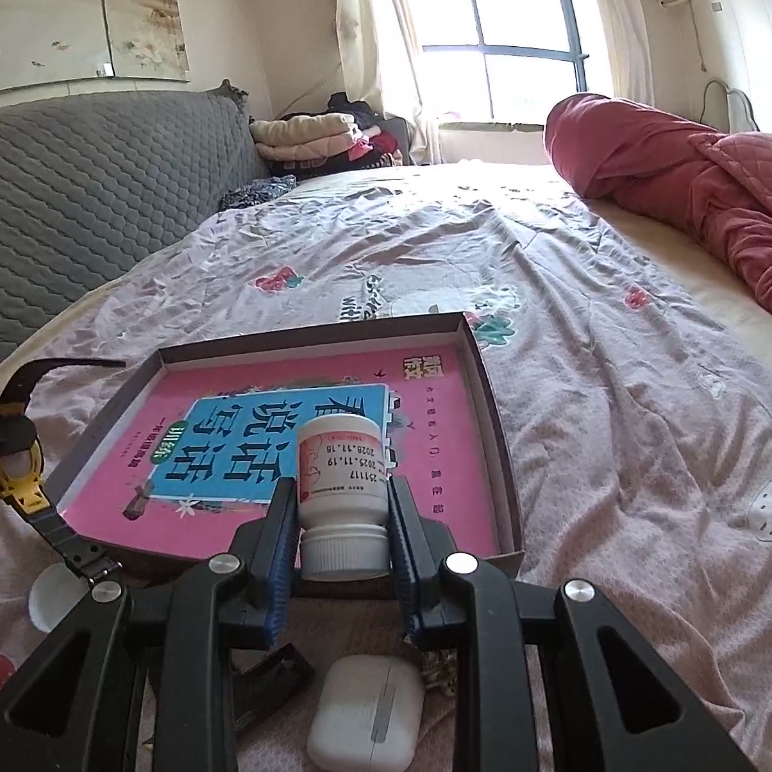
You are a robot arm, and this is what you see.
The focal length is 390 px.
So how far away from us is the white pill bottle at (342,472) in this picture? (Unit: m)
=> 0.104 metres.
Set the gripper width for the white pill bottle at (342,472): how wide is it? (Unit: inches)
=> 0.9 inches.
